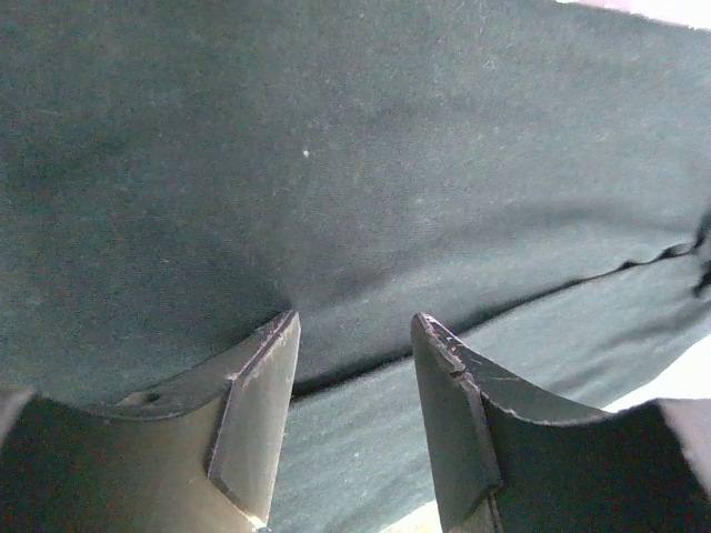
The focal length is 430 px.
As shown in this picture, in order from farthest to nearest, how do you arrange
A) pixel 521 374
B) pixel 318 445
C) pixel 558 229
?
pixel 521 374 > pixel 558 229 > pixel 318 445

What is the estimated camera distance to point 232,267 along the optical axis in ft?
0.413

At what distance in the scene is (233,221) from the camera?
0.396 feet

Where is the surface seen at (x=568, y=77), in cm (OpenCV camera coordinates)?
(8.1, -7.4, 16.5)

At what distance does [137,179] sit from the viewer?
0.104m

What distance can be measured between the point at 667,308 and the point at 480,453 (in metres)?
0.329

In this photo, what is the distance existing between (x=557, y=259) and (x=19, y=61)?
0.213m

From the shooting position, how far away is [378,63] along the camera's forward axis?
0.123 meters

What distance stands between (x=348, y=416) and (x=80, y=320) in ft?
0.350

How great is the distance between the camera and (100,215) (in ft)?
0.337

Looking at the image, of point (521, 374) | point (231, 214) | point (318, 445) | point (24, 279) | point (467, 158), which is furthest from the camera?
point (521, 374)

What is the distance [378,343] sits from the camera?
17.2 cm

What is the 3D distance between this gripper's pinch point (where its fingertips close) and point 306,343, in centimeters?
1.7

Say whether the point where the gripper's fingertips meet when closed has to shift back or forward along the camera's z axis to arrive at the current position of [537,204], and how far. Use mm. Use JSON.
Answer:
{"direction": "forward", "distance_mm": 39}

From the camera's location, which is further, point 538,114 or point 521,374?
point 521,374

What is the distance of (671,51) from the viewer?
19.4 cm

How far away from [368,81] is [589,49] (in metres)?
0.098

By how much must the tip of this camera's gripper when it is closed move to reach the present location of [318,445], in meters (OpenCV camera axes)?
(-0.014, 0.052, 0.027)

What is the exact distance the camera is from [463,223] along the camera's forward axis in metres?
0.167

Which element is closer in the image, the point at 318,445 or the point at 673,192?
the point at 318,445

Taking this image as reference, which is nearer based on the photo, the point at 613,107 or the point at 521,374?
the point at 613,107

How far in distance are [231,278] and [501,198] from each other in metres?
0.110

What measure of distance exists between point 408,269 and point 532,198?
6.8 centimetres

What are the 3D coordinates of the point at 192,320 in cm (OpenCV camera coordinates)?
(-4.8, 1.4, 12.5)

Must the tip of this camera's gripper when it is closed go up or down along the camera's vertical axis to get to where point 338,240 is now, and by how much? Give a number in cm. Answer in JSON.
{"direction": "up", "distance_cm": 2.9}

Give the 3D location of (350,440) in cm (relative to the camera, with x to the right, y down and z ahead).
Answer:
(-0.3, 7.3, 18.6)

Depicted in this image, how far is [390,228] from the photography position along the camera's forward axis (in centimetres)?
15.0
